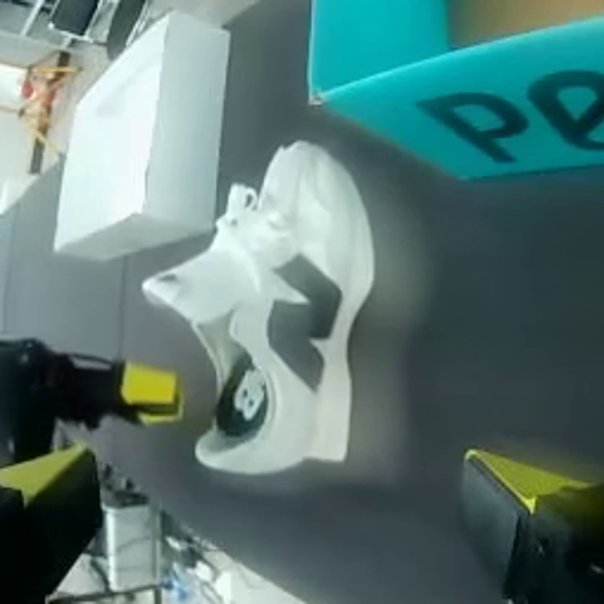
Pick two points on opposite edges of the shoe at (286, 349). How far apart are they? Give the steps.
Real size ≈ 24.6 cm
Endpoints: (234, 188), (322, 460)
Size in pixels = √((322 − 234)² + (460 − 188)²) = 286 px
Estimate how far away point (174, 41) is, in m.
0.582
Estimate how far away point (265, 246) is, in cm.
39.8
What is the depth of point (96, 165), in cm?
80.3
